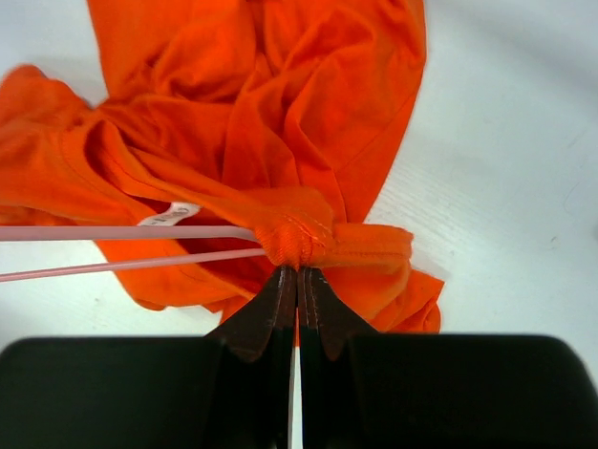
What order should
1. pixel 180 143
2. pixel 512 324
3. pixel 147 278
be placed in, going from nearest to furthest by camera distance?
1. pixel 147 278
2. pixel 180 143
3. pixel 512 324

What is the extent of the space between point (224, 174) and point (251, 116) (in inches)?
1.87

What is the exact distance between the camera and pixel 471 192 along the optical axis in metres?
0.309

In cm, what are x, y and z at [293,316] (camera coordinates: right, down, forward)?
(-0.1, 2.4, 9.7)

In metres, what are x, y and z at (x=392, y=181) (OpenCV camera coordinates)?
(0.077, -0.035, 0.310)

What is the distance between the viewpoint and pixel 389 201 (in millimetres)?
313

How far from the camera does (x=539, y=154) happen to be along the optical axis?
0.301 m

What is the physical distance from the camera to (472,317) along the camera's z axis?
32.4cm

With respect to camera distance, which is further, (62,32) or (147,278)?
(62,32)

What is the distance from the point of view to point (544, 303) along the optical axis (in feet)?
1.047

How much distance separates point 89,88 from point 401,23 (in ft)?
0.842

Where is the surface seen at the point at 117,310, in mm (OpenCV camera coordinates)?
(-165, 79, 340)

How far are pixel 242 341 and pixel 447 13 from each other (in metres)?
0.312

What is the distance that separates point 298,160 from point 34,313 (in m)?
0.283

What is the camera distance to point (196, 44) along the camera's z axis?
267 millimetres

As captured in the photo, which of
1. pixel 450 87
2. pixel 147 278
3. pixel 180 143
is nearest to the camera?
pixel 147 278

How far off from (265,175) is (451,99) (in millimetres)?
162

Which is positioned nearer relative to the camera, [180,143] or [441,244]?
[180,143]

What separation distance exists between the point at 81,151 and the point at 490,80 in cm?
30.9

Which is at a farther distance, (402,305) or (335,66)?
(402,305)

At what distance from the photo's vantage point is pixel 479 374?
1.21 inches

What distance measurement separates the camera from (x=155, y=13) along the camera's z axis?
0.957 feet

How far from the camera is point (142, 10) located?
0.293 metres
